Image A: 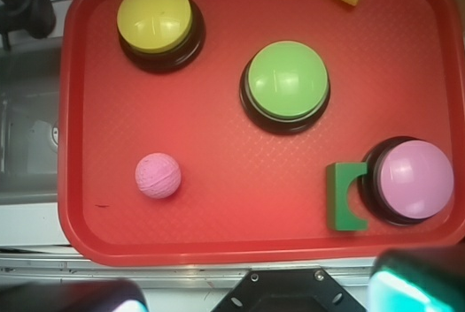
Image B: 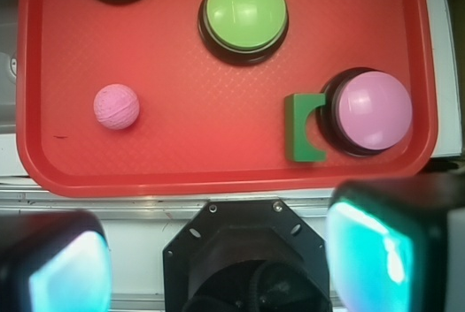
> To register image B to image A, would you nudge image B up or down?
down
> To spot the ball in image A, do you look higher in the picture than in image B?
no
